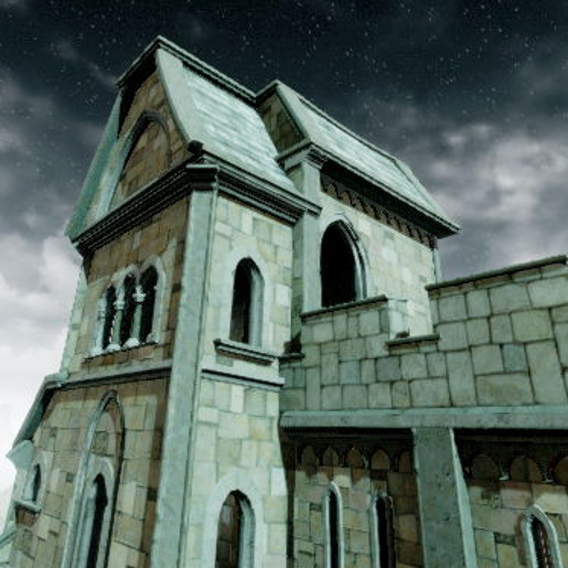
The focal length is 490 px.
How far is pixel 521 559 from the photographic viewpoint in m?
6.90

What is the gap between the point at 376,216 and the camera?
14.3m

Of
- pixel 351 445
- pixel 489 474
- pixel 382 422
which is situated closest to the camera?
pixel 489 474

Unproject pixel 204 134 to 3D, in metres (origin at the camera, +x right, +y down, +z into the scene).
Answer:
(-1.71, -3.22, 9.99)

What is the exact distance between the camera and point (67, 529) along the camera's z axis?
10338 mm

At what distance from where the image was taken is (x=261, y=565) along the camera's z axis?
9.03m

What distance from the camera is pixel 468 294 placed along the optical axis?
7.88 meters

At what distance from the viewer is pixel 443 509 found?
7424 mm

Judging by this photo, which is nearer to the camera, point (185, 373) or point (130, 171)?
point (185, 373)

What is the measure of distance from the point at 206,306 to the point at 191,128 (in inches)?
146

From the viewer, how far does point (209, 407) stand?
351 inches

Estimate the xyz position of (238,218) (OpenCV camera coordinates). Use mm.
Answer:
(-1024, -1457, 10422)

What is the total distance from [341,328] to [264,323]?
5.59 feet

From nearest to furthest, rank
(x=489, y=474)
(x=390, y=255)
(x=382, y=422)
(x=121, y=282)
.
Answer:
(x=489, y=474), (x=382, y=422), (x=121, y=282), (x=390, y=255)

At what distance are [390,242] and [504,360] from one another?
25.0 ft

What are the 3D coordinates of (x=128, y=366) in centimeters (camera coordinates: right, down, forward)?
(-333, 170, 1025)

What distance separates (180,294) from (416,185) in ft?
34.9

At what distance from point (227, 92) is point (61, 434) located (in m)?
10.3

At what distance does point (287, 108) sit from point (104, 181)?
5696mm

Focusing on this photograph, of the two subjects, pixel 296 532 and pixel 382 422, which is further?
pixel 296 532

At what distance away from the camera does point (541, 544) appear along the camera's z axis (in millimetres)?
7001

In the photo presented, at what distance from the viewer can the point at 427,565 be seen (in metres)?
7.42

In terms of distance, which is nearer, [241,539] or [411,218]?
[241,539]
